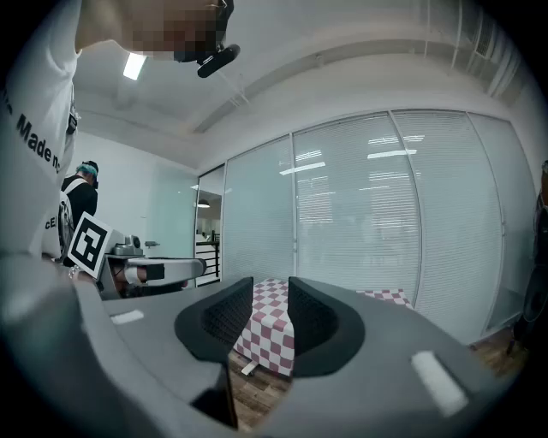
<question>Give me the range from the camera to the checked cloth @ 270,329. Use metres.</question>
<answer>0.57 m</answer>
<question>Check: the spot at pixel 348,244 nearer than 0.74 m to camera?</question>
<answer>no</answer>
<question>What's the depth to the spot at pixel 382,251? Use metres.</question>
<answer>0.81 m</answer>
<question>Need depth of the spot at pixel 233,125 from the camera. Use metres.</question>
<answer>1.93 m</answer>
